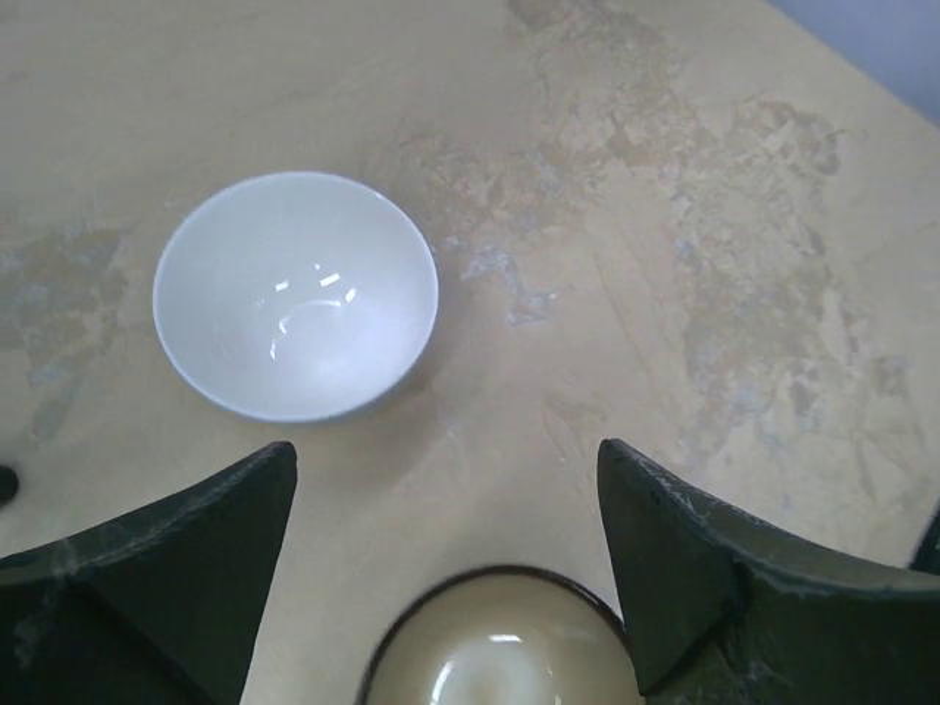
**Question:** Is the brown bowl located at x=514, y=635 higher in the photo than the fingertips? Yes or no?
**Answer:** No.

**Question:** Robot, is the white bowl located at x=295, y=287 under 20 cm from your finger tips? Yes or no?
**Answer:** Yes.

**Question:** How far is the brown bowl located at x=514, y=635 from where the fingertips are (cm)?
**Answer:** About 15.7 cm.

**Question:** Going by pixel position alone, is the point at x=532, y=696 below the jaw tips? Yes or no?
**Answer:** Yes.

